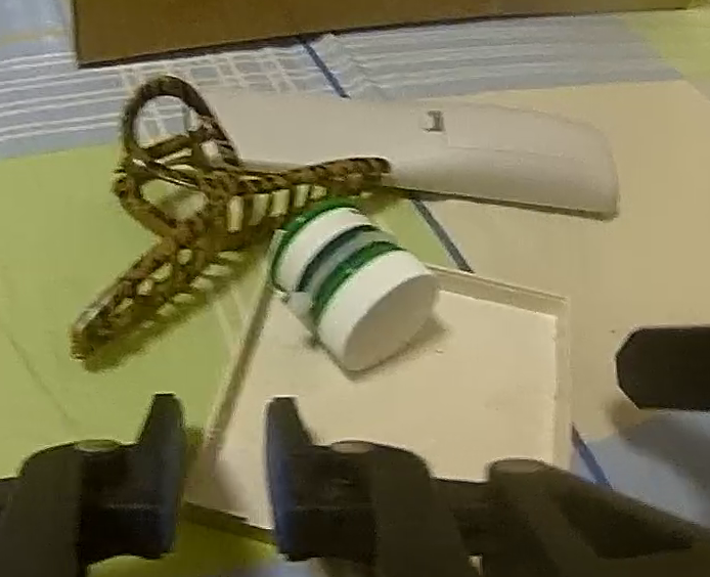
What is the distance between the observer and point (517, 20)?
0.34m

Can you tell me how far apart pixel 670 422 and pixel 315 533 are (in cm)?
13.8

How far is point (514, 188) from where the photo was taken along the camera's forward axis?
0.24 m

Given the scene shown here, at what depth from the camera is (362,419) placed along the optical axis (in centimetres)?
18.6

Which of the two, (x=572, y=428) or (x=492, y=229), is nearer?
(x=572, y=428)

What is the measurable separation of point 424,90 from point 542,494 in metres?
0.22

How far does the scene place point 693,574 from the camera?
0.07 meters

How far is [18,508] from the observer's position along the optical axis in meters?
0.08

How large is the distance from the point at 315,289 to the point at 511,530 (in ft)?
0.33

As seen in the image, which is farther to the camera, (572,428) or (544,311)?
(544,311)

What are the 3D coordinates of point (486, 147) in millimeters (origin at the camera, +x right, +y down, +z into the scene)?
(43, -44, 242)

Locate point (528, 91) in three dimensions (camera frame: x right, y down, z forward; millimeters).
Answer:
(72, -78, 298)

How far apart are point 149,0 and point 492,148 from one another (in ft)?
0.43

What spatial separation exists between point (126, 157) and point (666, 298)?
0.562ft

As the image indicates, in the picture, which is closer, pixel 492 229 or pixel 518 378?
pixel 518 378

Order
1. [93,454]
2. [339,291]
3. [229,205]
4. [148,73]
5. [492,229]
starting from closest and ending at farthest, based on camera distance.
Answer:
[93,454] < [339,291] < [229,205] < [492,229] < [148,73]

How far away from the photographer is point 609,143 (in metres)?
0.28

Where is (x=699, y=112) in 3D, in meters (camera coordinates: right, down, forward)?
(0.158, -0.075, 0.315)

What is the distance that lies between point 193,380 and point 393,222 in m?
0.09

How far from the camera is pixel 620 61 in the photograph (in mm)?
331

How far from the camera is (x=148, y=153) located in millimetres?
208

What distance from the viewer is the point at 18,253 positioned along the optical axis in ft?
0.66

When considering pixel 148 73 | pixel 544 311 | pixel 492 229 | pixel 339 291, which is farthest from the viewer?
pixel 148 73
